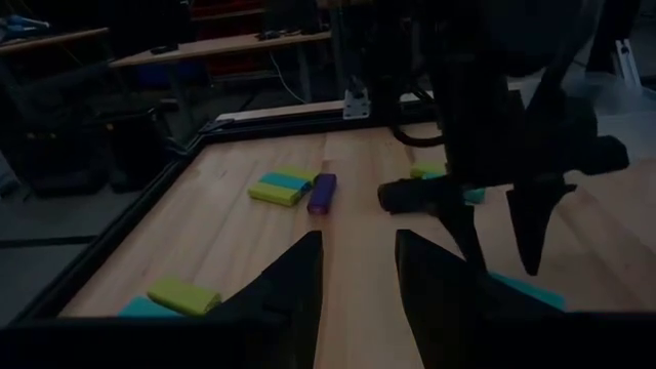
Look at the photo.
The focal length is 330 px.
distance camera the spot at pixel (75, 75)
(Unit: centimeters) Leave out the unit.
307.4
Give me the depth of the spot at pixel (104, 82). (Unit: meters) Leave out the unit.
3.351
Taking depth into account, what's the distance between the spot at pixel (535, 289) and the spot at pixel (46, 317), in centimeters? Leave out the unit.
45.1
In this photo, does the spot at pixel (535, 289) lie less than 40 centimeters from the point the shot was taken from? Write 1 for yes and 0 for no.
1
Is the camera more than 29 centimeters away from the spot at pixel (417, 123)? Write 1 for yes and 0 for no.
1
